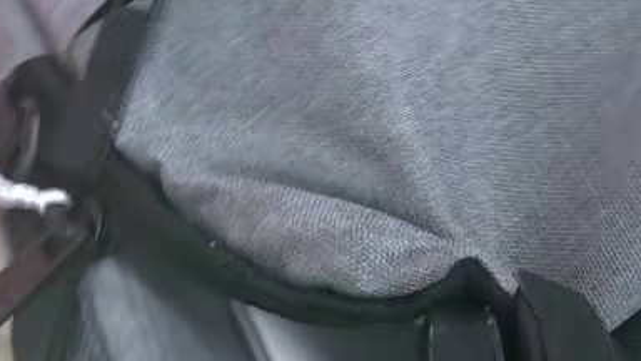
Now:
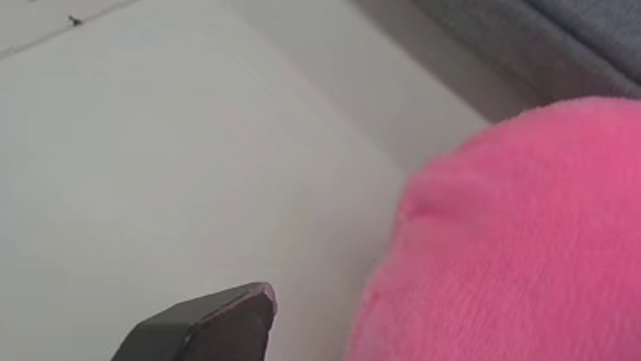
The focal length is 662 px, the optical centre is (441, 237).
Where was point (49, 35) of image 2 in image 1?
out of view
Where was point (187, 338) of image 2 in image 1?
on the gripper
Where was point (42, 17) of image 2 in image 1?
out of view
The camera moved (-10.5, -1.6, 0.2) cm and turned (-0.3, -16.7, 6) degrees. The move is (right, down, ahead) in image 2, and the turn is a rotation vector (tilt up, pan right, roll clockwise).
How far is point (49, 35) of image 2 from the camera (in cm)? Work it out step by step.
In image 1: out of view, so can't triangulate
Estimated depth ≈ 21.7 cm
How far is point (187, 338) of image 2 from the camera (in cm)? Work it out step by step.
In image 1: it moves with the camera, so can't triangulate
Estimated depth ≈ 7.2 cm
